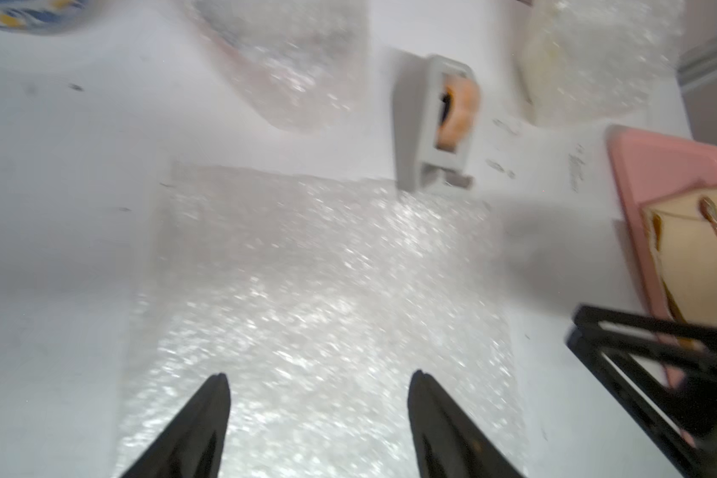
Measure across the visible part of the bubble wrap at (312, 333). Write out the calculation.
Real size ≈ 30.3 cm
Edge pixels: (134, 318), (510, 350)
Size in pixels = sqrt((510 - 134)^2 + (350 - 318)^2) = 377 px
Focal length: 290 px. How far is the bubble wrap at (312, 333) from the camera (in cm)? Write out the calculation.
Distance = focal length * real size / size in pixels = 290 * 30.3 / 377 = 23.3 cm
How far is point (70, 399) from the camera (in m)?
0.16
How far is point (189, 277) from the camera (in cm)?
19.2
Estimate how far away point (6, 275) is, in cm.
16.4
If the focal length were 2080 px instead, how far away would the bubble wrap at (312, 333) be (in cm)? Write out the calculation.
Distance = focal length * real size / size in pixels = 2080 * 30.3 / 377 = 167.2 cm
